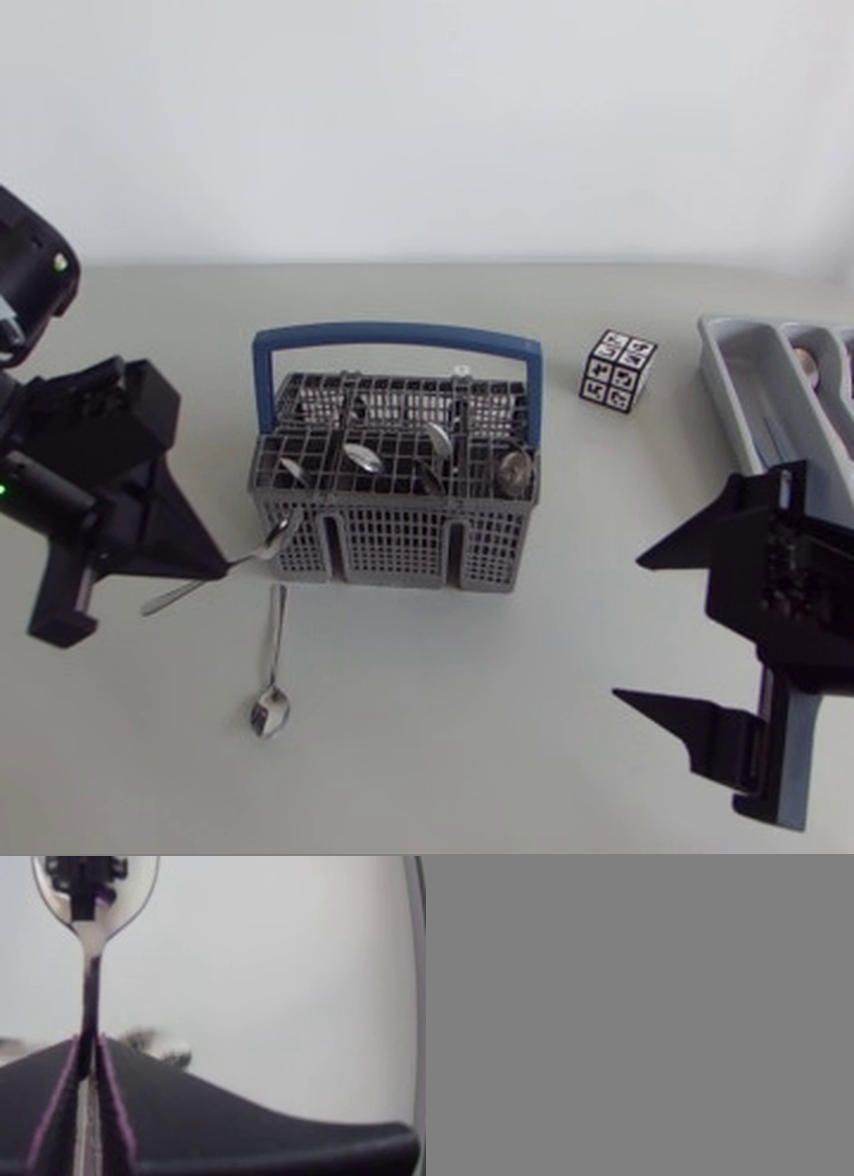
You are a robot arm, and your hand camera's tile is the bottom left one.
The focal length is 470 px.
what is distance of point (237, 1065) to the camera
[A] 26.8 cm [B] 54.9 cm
A
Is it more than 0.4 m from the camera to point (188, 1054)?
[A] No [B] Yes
A
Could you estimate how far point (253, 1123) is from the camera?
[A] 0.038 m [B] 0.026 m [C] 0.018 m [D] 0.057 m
D
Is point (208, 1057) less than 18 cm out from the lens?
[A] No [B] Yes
A
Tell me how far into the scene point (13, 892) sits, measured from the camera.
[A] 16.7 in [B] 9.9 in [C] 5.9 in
B
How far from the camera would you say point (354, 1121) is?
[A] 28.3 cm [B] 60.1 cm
A
